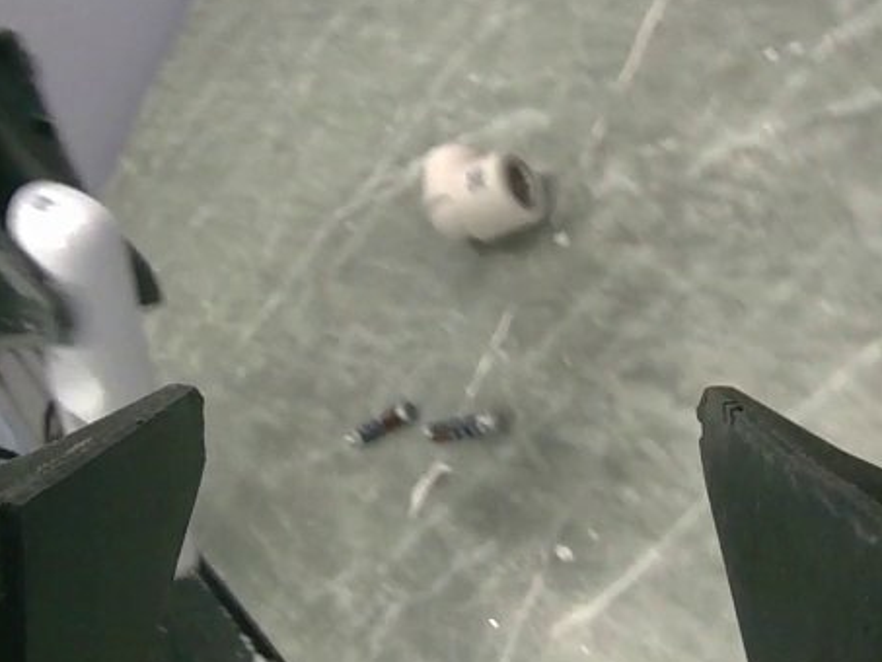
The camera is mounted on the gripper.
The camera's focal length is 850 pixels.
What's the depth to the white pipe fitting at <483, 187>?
roughly 39 centimeters
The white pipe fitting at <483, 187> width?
roughly 4 centimeters
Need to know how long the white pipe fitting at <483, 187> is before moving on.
roughly 6 centimeters
